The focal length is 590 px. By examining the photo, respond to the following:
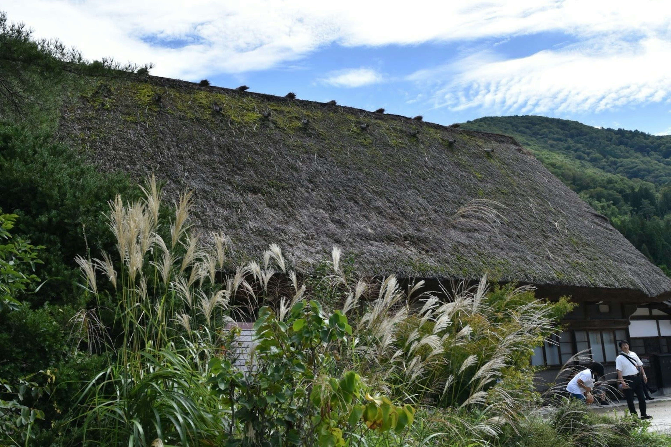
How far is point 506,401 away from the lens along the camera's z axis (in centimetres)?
334

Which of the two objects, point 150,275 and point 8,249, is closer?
point 8,249

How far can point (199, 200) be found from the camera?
6.39 meters

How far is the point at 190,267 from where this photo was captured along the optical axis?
156 inches

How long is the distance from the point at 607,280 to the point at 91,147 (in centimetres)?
764

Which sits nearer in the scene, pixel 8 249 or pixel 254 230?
pixel 8 249

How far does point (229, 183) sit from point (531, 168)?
8015mm

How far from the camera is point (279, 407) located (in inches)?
90.7

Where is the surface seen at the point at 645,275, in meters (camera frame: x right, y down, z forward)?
(5.31, 0.90, 10.14)

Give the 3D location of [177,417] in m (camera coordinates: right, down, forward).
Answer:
(-0.60, 0.73, 2.24)

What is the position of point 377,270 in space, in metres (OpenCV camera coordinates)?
(0.46, 0.52, 6.57)

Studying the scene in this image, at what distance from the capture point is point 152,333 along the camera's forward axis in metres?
2.79

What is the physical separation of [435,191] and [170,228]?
6.25 metres

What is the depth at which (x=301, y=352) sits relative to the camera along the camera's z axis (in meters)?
2.36

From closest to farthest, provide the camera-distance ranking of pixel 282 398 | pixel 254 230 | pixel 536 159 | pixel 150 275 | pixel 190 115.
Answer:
pixel 282 398
pixel 150 275
pixel 254 230
pixel 190 115
pixel 536 159

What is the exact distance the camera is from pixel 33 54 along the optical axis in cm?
410

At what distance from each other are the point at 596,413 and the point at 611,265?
527 cm

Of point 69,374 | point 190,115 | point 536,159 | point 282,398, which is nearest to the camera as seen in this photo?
point 282,398

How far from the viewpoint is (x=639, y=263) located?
10641 mm

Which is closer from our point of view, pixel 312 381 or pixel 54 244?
pixel 312 381

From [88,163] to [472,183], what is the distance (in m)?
6.72

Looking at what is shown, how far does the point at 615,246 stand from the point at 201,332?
9789mm

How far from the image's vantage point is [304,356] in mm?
2412
